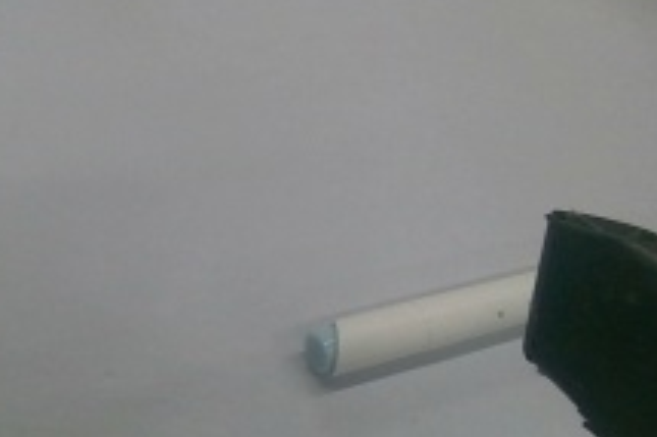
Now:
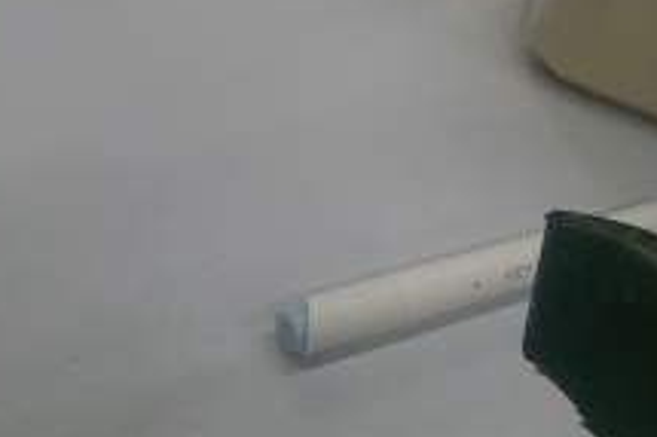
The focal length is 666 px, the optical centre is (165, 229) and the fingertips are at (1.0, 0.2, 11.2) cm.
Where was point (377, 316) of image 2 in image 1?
[405, 340]
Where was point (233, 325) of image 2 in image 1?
[259, 344]
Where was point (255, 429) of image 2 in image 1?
out of view
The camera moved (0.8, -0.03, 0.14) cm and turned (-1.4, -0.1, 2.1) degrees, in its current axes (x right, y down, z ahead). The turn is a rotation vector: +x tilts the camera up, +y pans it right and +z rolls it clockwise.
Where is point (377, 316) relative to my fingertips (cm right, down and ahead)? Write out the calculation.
Same point in image 1: (405, 340)
Lens distortion: small
Without the rotation = (405, 340) rotated by (1.4, 0.1, -2.1) degrees = (409, 315)
Shift in x = 409 - 377 = 32 px
Pixels from centre = 409 - 165 = 244 px
Depth = (focal length · move right - pixels from centre · move ahead) / shift = (666 · 0.8 - 244 · 0.14) / 32 = (532.8 - 34.16) / 32 = 498.64 / 32 = 15.6 cm
Right of the camera = (x - centre x) · depth / focal length = (377 - 165) · 15.6 / 666 = 5.0 cm
Down from the camera = (y - centre y) · depth / focal length = (316 - 229) · 15.6 / 666 = 2.0 cm
From the fingertips = (right, down, depth) - fingertips = (5.0, 2.0, 15.6) - (1.0, 0.2, 11.2) = (4.0, 1.8, 4.4) cm
If I closed now, would that point be between the fingertips? no
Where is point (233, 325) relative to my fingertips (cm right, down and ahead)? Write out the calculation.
Same point in image 1: (259, 344)
Lens distortion: small
Without the rotation = (259, 344) rotated by (1.4, 0.1, -2.1) degrees = (264, 324)
Shift in x = 264 - 233 = 31 px
Pixels from centre = 264 - 165 = 99 px
Depth = (focal length · move right - pixels from centre · move ahead) / shift = (666 · 0.8 - 99 · 0.14) / 31 = (532.8 - 13.86) / 31 = 518.94 / 31 = 16.7 cm
Right of the camera = (x - centre x) · depth / focal length = (233 - 165) · 16.7 / 666 = 1.7 cm
Down from the camera = (y - centre y) · depth / focal length = (325 - 229) · 16.7 / 666 = 2.4 cm
From the fingertips = (right, down, depth) - fingertips = (1.7, 2.4, 16.7) - (1.0, 0.2, 11.2) = (0.7, 2.2, 5.5) cm
If I closed now, would that point be between the fingertips? no
